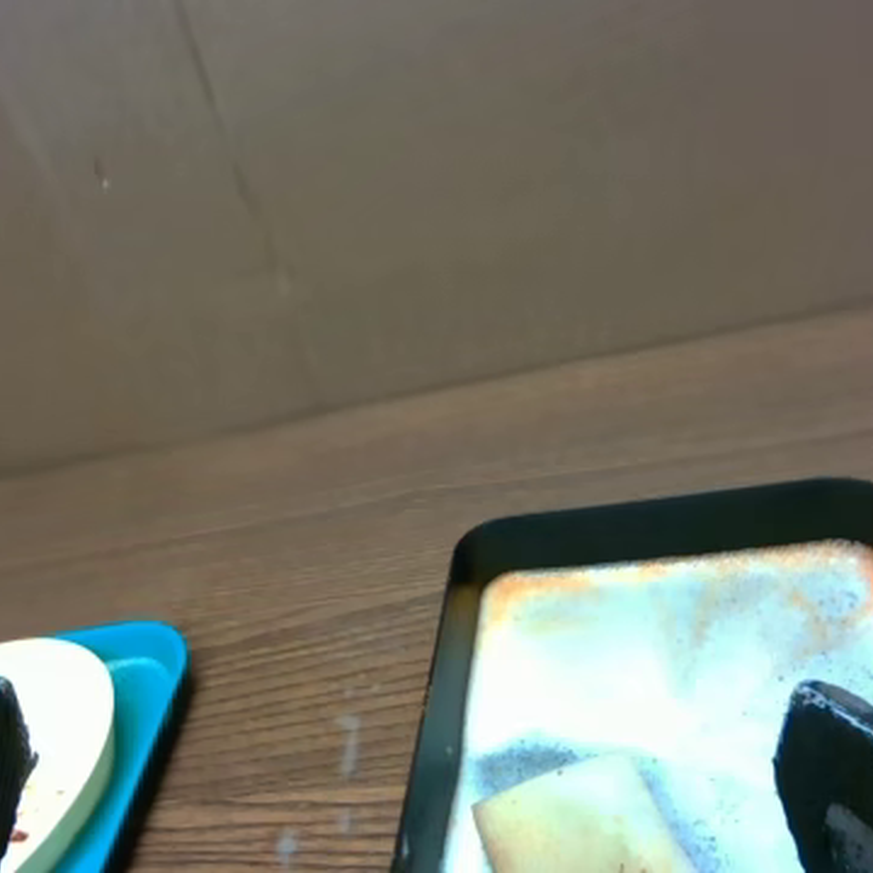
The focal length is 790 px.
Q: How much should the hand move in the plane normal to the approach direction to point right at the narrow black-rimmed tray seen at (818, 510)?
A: Right: 18.4 cm, then down: 10.3 cm.
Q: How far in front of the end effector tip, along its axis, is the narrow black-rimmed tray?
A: Approx. 22.9 cm.
